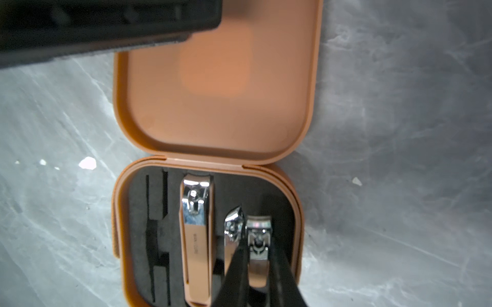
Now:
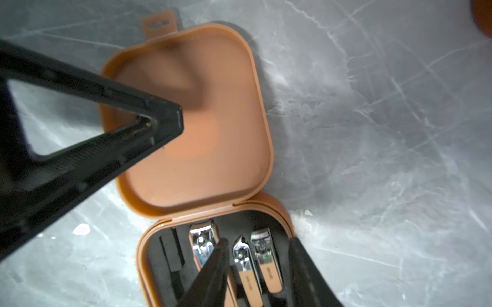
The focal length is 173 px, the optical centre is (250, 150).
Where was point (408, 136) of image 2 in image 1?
out of view
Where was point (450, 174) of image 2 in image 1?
out of view
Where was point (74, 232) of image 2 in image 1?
[80, 165]
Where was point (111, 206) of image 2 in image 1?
[123, 140]
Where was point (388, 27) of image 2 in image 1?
out of view
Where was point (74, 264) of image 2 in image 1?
[77, 202]
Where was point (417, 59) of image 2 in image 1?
out of view
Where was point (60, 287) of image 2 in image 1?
[61, 224]
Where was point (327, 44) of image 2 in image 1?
out of view
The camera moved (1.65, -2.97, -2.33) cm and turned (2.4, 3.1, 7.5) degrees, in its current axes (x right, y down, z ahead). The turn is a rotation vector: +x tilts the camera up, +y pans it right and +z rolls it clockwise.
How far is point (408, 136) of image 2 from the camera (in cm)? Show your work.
In image 1: out of view, so can't triangulate
Depth by eye ≈ 11.9 cm
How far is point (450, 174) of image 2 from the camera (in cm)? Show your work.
In image 1: out of view, so can't triangulate
Depth by eye ≈ 12.2 cm
